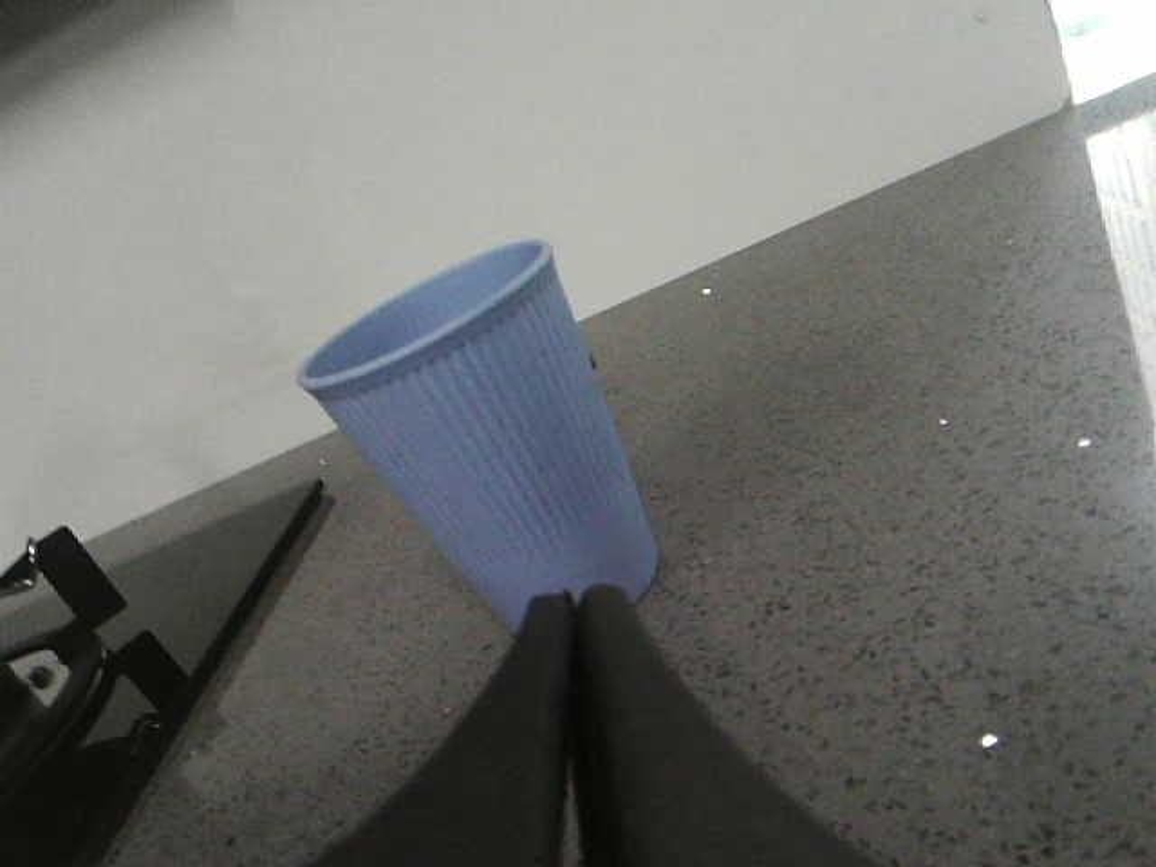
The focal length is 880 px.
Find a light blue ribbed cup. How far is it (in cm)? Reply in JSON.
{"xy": [463, 389], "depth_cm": 22.9}
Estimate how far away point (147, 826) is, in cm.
29.1
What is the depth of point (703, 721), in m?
0.082
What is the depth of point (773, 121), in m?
0.510
